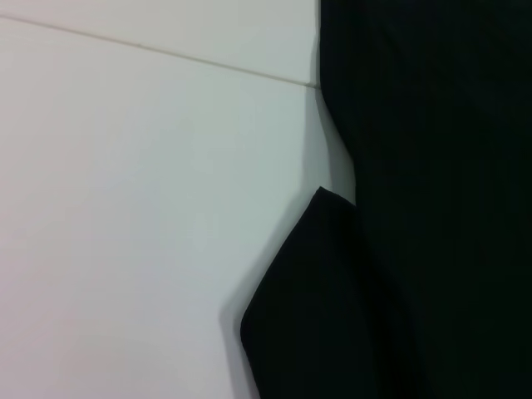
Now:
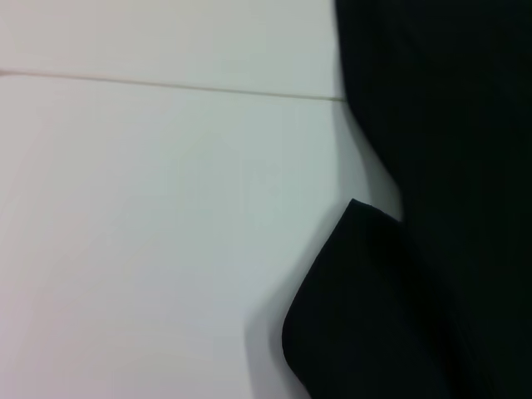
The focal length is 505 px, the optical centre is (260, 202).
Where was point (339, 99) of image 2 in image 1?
[313, 86]
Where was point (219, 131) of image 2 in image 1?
[187, 99]
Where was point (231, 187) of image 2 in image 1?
[193, 156]
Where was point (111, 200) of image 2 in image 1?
[64, 152]
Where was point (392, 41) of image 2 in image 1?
[372, 38]
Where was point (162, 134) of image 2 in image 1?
[128, 93]
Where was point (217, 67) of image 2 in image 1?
[194, 36]
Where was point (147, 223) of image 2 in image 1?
[100, 180]
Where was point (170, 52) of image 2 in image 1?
[147, 13]
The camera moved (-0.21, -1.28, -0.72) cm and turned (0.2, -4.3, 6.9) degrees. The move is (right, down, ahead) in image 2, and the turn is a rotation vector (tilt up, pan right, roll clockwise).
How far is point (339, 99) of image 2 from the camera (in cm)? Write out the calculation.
Same point in image 1: (313, 86)
Lens distortion: small
Without the rotation = (313, 86) rotated by (-0.2, 4.3, -6.9) degrees = (337, 79)
Disparity in y = 79 − 99 = -20 px
Pixels from centre = 79 − 202 = -123 px
Depth = (focal length × move down − pixels from centre × move ahead) ÷ disparity = (505 × (-1.28) − (-123) × (-0.72)) ÷ (-20) = (-646.4 − 88.56) ÷ (-20) = -734.96 ÷ (-20) = 36.7 cm
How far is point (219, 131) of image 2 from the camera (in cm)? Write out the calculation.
Same point in image 1: (187, 99)
Lens distortion: small
Without the rotation = (187, 99) rotated by (-0.2, 4.3, -6.9) degrees = (214, 109)
Disparity in y = 109 − 131 = -22 px
Pixels from centre = 109 − 202 = -93 px
Depth = (focal length × move down − pixels from centre × move ahead) ÷ disparity = (505 × (-1.28) − (-93) × (-0.72)) ÷ (-22) = (-646.4 − 66.96) ÷ (-22) = -713.36 ÷ (-22) = 32.4 cm
